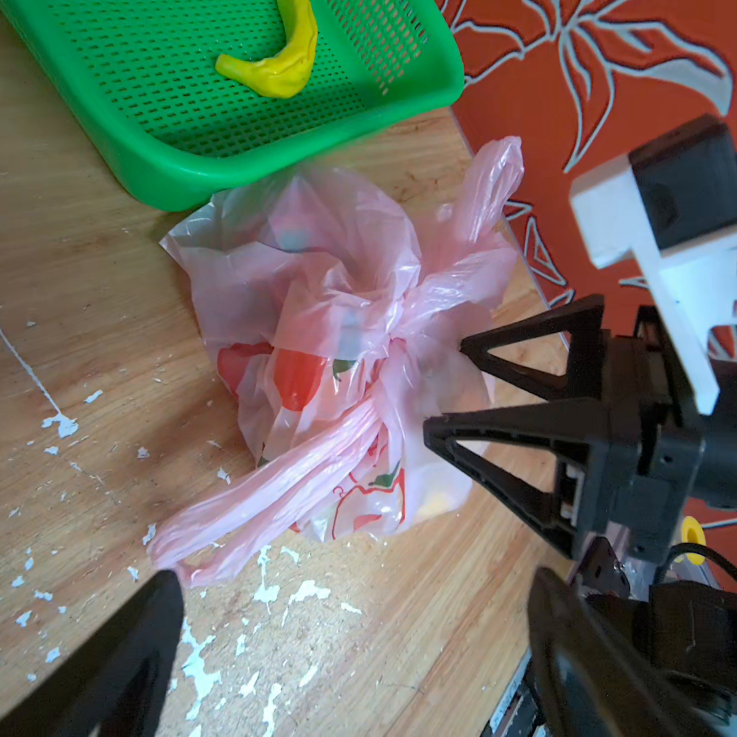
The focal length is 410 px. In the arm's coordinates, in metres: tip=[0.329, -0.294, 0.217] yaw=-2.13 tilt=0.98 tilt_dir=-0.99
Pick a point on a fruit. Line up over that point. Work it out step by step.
Fruit: at (300, 366)
Where the gripper would land: (191, 562)
Offset right in the picture ≈ 0.030 m
Offset up in the picture ≈ 0.088 m
Picture right, in the arm's axes = (cos(yaw), sin(yaw)) = (cos(-2.13), sin(-2.13)) = (-0.531, -0.848)
Picture up, in the arm's axes = (-sin(yaw), cos(yaw)) = (0.848, -0.531)
Move = offset right × picture right + offset up × picture up = 0.030 × (-0.531, -0.848) + 0.088 × (0.848, -0.531) = (0.059, -0.072) m
Goal = tip + move = (0.329, -0.294) + (0.059, -0.072) = (0.388, -0.366) m
Length of the move = √(0.059² + (-0.072)²) = 0.093 m
Lined up already (within 0.02 m)? 0.093 ≥ 0.02, so no
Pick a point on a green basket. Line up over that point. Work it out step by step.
Green basket: at (164, 88)
Where the gripper would land: (191, 562)
Offset right in the picture ≈ -0.058 m
Offset up in the picture ≈ 0.319 m
Picture right, in the arm's axes = (cos(yaw), sin(yaw)) = (cos(-2.13), sin(-2.13)) = (-0.531, -0.848)
Picture up, in the arm's axes = (-sin(yaw), cos(yaw)) = (0.848, -0.531)
Move = offset right × picture right + offset up × picture up = -0.058 × (-0.531, -0.848) + 0.319 × (0.848, -0.531) = (0.301, -0.120) m
Goal = tip + move = (0.329, -0.294) + (0.301, -0.120) = (0.630, -0.414) m
Length of the move = √(0.301² + (-0.120)²) = 0.324 m
Lined up already (within 0.02 m)? 0.324 ≥ 0.02, so no
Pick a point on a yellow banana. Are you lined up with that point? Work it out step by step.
Yellow banana: at (279, 75)
Where the gripper would land: (191, 562)
Offset right in the picture ≈ 0.025 m
Offset up in the picture ≈ 0.364 m
Picture right, in the arm's axes = (cos(yaw), sin(yaw)) = (cos(-2.13), sin(-2.13)) = (-0.531, -0.848)
Picture up, in the arm's axes = (-sin(yaw), cos(yaw)) = (0.848, -0.531)
Move = offset right × picture right + offset up × picture up = 0.025 × (-0.531, -0.848) + 0.364 × (0.848, -0.531) = (0.295, -0.214) m
Goal = tip + move = (0.329, -0.294) + (0.295, -0.214) = (0.624, -0.508) m
Length of the move = √(0.295² + (-0.214)²) = 0.364 m
Lined up (within 0.02 m)? 0.364 ≥ 0.02, so no
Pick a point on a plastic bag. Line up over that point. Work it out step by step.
Plastic bag: at (340, 295)
Where the gripper would land: (191, 562)
Offset right in the picture ≈ 0.040 m
Offset up in the picture ≈ 0.119 m
Picture right, in the arm's axes = (cos(yaw), sin(yaw)) = (cos(-2.13), sin(-2.13)) = (-0.531, -0.848)
Picture up, in the arm's axes = (-sin(yaw), cos(yaw)) = (0.848, -0.531)
Move = offset right × picture right + offset up × picture up = 0.040 × (-0.531, -0.848) + 0.119 × (0.848, -0.531) = (0.080, -0.097) m
Goal = tip + move = (0.329, -0.294) + (0.080, -0.097) = (0.409, -0.391) m
Length of the move = √(0.080² + (-0.097)²) = 0.126 m
Lined up already (within 0.02 m)? 0.126 ≥ 0.02, so no
